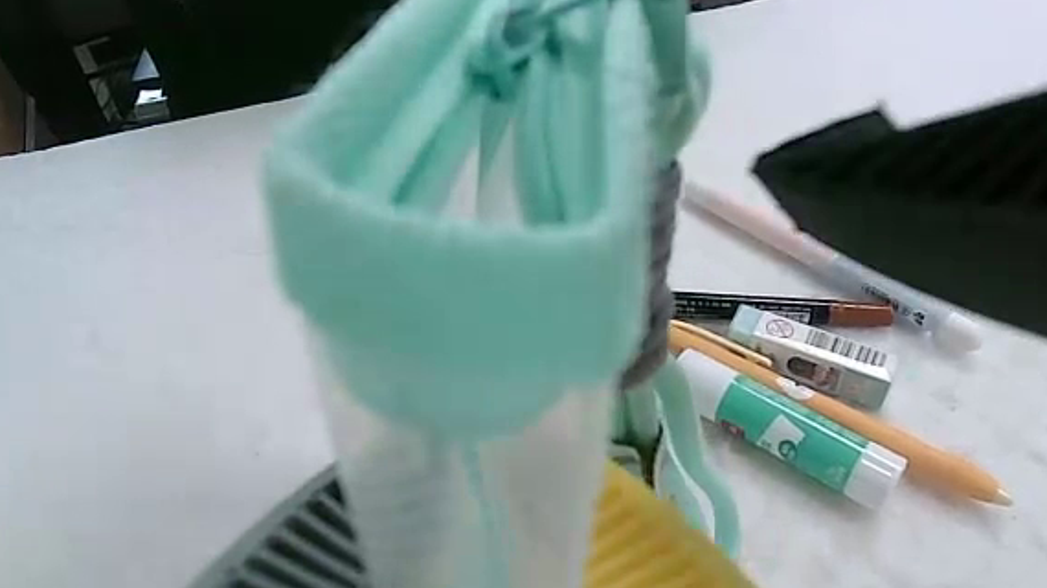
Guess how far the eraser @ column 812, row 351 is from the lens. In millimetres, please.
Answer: 299 mm
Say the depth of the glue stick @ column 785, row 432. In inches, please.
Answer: 10.8 in
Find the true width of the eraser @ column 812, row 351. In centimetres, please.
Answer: 2.0 cm
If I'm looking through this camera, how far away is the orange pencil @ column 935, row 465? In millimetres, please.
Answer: 268 mm
